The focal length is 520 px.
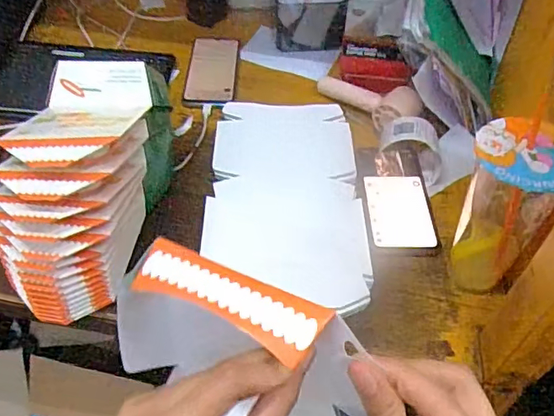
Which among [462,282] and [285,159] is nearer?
[462,282]

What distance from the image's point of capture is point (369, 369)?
24.4cm

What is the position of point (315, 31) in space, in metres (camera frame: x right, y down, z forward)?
(0.061, -0.278, 0.822)

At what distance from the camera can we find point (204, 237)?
0.570 meters

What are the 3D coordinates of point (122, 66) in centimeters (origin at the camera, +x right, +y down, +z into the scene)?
(-16.0, -14.7, 53.5)

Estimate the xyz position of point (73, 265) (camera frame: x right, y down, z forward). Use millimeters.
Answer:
(-185, 52, 470)

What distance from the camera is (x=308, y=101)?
29.95 inches

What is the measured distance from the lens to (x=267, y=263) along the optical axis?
55.5 cm

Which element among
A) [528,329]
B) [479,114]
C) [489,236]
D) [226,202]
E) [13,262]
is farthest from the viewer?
[479,114]

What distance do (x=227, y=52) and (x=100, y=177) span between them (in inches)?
17.18

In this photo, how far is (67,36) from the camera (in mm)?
827

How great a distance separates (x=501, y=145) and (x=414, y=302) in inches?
7.50

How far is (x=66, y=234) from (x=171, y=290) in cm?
22.8

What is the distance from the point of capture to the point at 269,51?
2.716 feet

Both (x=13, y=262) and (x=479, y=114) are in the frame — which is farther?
(x=479, y=114)

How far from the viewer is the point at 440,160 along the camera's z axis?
0.664 metres

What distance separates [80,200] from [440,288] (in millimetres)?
374

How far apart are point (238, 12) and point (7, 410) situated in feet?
2.923

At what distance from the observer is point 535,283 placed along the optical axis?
0.414 m

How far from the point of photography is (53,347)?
1.022 meters

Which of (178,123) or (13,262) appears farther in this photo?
(178,123)

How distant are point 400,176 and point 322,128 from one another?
0.415ft

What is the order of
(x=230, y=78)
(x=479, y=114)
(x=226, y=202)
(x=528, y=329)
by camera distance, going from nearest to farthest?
(x=528, y=329)
(x=226, y=202)
(x=479, y=114)
(x=230, y=78)
